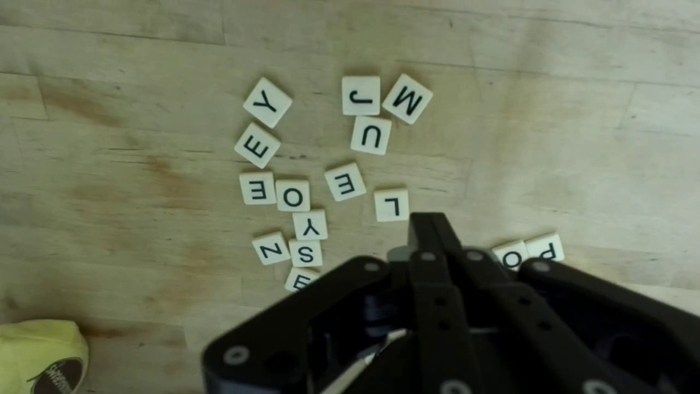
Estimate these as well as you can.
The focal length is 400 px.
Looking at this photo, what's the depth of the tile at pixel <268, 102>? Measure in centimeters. 20.1
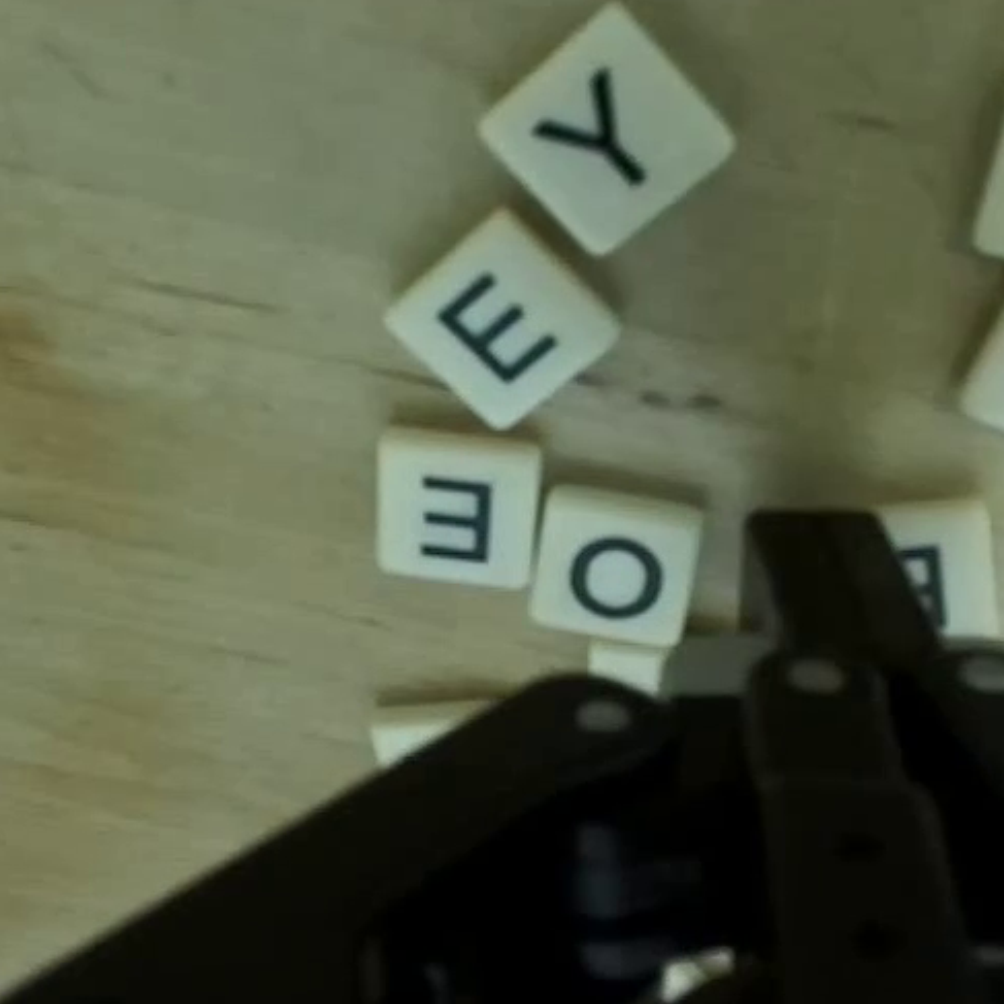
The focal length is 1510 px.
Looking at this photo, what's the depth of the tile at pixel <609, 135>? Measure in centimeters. 14.9
